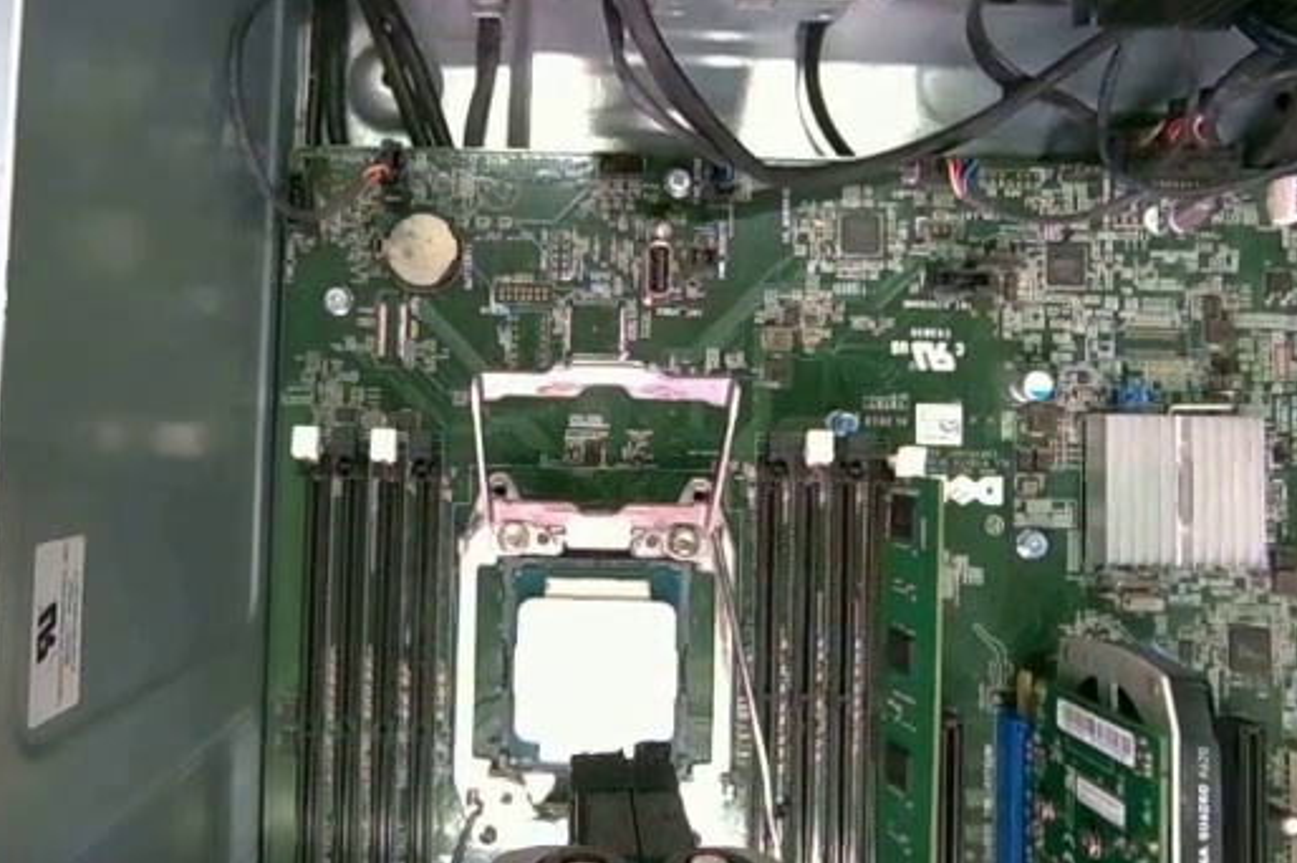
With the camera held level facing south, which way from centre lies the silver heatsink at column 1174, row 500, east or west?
west
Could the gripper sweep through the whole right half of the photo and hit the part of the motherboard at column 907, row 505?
yes
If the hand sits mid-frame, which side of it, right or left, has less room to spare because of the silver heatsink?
right
